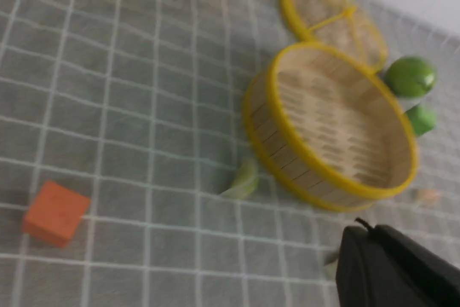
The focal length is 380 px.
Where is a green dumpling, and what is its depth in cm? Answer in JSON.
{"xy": [243, 181], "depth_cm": 39.4}
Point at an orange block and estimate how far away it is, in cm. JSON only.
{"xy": [56, 212], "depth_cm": 27.6}
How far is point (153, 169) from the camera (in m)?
0.357
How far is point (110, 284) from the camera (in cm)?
30.4
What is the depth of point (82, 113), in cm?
34.9
